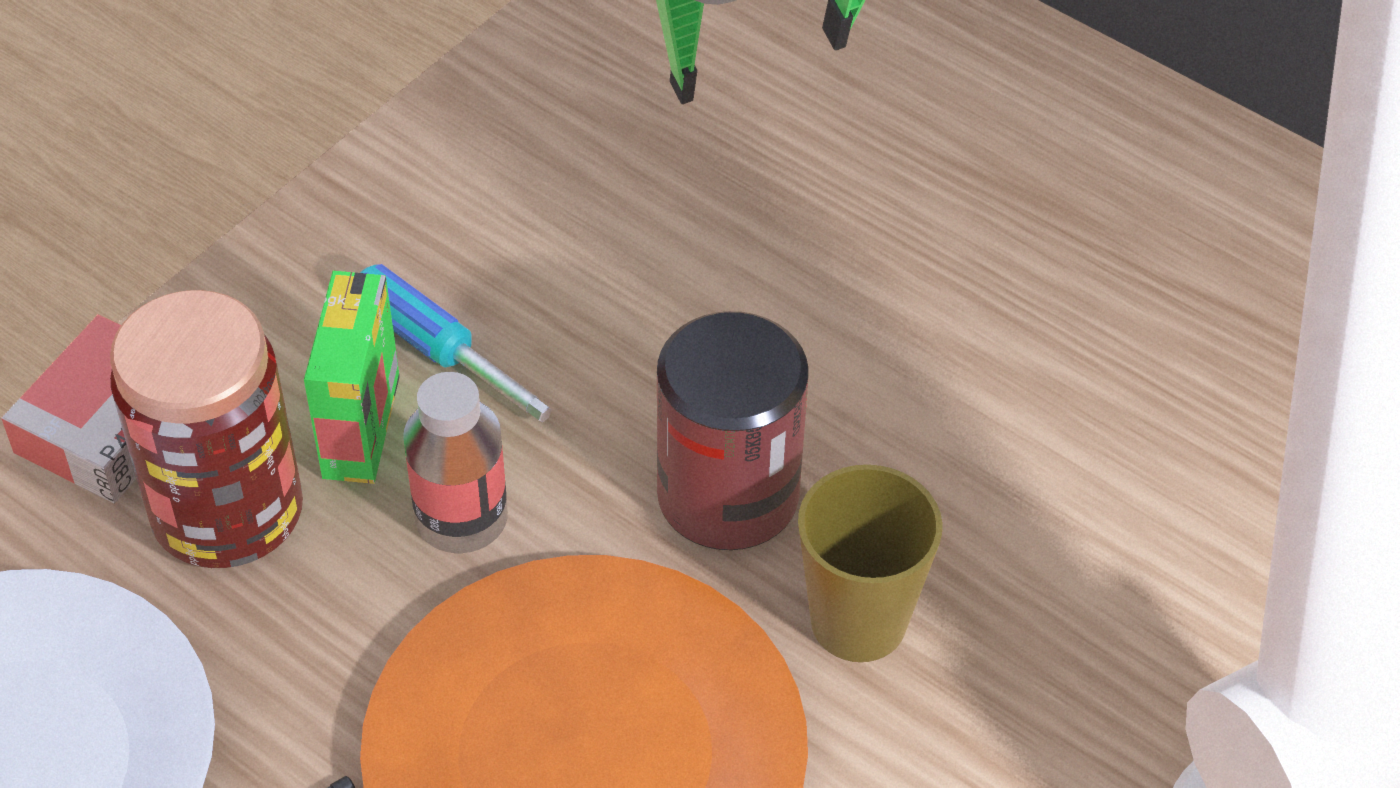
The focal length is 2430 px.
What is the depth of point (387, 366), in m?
1.276
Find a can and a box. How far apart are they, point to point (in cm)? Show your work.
Can: at (730, 429), depth ≈ 116.3 cm
Box: at (352, 376), depth ≈ 120.6 cm
Difference across the image ≈ 18.9 cm
Depth difference = 120.6 - 116.3 = 4.3 cm
Straight-line distance = √(difference across the image² + depth difference²) = √(18.9² + 4.3²) = 19.4 cm
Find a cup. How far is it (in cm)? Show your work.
Location: (870, 543)
Edges: (823, 646), (891, 468)
Apparent span = √((891 - 823)² + (646 - 468)²) = 191 px
Actual span ≈ 9.7 cm
Depth = focal length · actual span / apparent span = 2430 · 9.7 / 191 = 123.4 cm
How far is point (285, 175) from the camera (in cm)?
234.5
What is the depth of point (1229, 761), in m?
1.037
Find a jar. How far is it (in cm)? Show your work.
Location: (206, 428)
Edges: (129, 451), (284, 406)
Apparent span = √((284 - 129)² + (451 - 406)²) = 161 px
Actual span ≈ 7.6 cm
Depth = focal length · actual span / apparent span = 2430 · 7.6 / 161 = 114.7 cm
